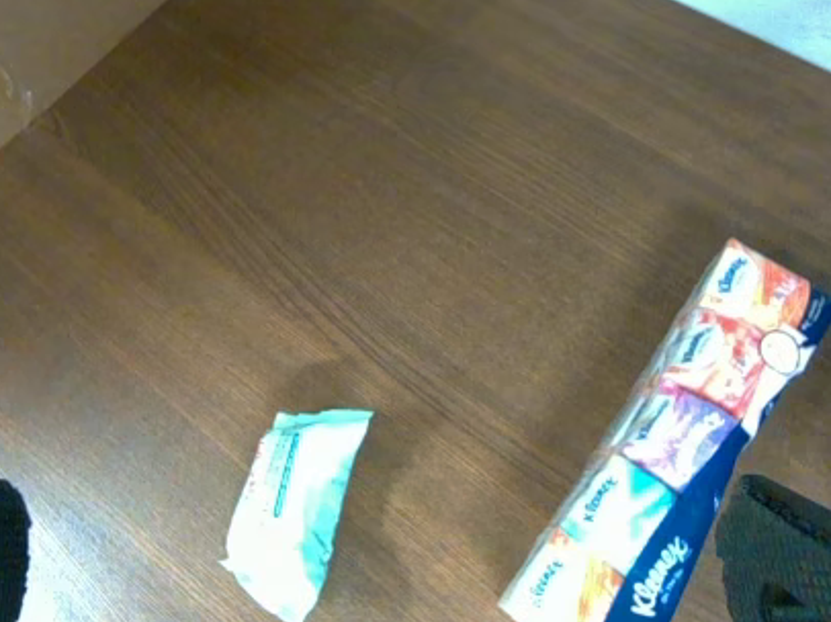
The small white-and-teal wipes pack located at <289, 504> is the destination. Which way should the long Kleenex tissue pack located at <594, 590> be pushed: left or right?
left
Is the small white-and-teal wipes pack located at <289, 504> more than 9 centimetres wide?
no
